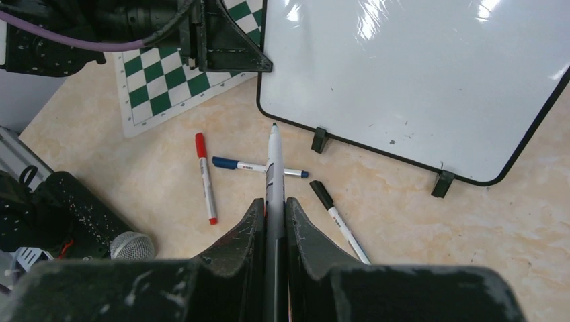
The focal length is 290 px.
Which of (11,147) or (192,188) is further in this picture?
(11,147)

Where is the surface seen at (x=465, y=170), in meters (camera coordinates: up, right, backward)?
(-0.007, 0.191, -0.305)

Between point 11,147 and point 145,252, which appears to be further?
point 11,147

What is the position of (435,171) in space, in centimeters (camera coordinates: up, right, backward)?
(-0.9, 16.9, -32.4)

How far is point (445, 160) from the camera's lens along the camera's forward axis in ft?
1.026

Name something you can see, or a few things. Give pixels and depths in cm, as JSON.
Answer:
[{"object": "black-capped marker", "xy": [338, 222], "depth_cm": 34.6}, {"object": "uncapped grey marker", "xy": [273, 162], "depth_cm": 15.8}, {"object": "red marker", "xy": [204, 177], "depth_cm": 41.1}]

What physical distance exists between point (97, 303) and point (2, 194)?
438 mm

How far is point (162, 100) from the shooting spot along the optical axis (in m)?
0.491

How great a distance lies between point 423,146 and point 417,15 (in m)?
0.134

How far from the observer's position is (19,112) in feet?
1.937

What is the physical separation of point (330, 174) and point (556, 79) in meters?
0.234

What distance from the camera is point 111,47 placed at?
270mm

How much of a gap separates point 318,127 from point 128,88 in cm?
37.2

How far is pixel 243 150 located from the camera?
0.422m

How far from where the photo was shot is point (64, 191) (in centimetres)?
43.6

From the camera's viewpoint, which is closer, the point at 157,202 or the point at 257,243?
the point at 257,243

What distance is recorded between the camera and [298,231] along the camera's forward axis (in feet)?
0.309

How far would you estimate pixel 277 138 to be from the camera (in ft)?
0.562
